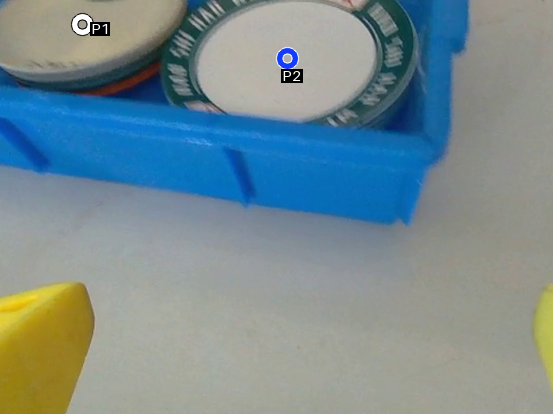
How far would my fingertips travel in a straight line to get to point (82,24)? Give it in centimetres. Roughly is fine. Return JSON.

{"answer_cm": 36}

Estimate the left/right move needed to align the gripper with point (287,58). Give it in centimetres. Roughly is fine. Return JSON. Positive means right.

{"right_cm": -2}

